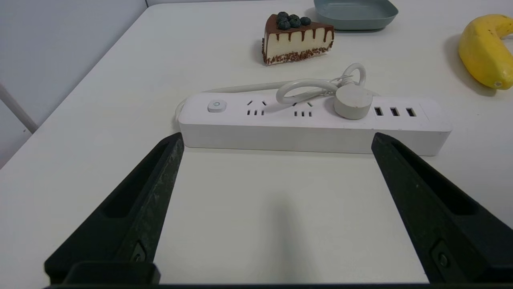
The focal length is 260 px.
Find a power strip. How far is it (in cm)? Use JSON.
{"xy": [253, 123], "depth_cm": 22.3}
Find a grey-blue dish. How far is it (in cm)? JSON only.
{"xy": [346, 11], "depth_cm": 47.2}
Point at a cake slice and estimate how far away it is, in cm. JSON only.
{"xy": [293, 44], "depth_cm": 33.8}
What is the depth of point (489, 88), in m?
0.30
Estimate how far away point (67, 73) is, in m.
0.33
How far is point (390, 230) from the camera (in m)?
0.18
